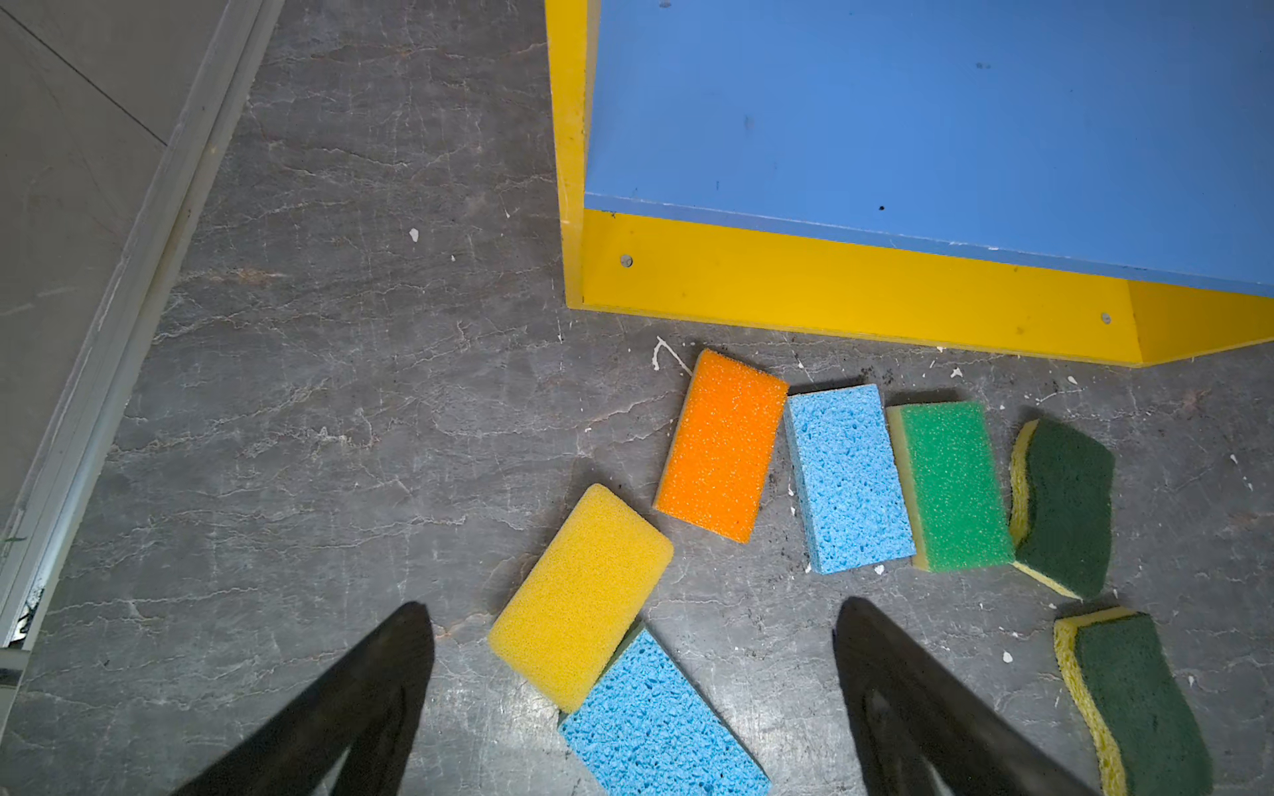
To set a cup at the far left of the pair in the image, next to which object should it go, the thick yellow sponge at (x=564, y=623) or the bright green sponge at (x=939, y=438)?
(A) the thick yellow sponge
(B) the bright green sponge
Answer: A
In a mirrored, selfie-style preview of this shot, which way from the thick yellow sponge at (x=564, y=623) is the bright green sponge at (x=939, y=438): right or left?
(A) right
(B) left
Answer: B
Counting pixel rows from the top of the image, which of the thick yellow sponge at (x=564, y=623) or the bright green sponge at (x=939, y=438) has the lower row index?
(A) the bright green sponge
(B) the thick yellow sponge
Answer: A
